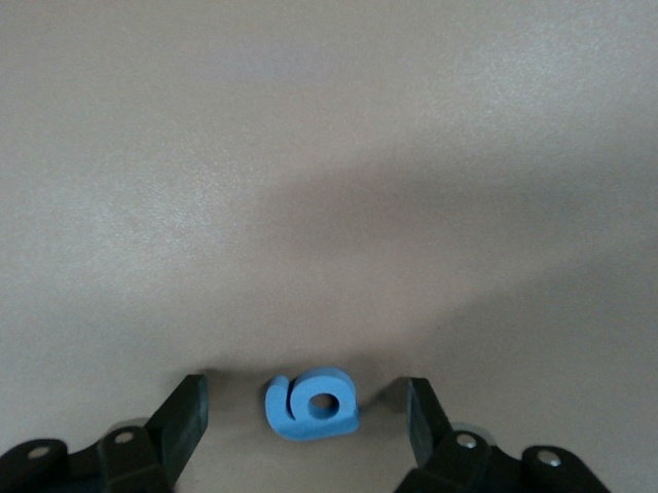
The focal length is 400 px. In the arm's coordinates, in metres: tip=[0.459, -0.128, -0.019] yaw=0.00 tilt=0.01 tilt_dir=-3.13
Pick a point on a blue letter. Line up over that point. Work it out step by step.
Blue letter: at (311, 407)
Going straight down, the gripper lands at: (307, 401)
Offset right in the image ≈ 0.003 m
Offset up in the image ≈ 0.006 m
Image right, in the arm's axes = (cos(yaw), sin(yaw)) = (cos(0.00), sin(0.00)) = (1.000, 0.000)
Image up, in the arm's axes = (-sin(yaw), cos(yaw)) = (0.000, 1.000)
Move = offset right × image right + offset up × image up = 0.003 × (1.000, 0.000) + 0.006 × (0.000, 1.000) = (0.003, 0.006) m
Target = tip + move = (0.459, -0.128) + (0.003, 0.006) = (0.462, -0.122) m
Distance to move = √(0.003² + 0.006²) = 0.007 m
Lined up before moving (within 0.02 m)? 0.007 < 0.02, so yes
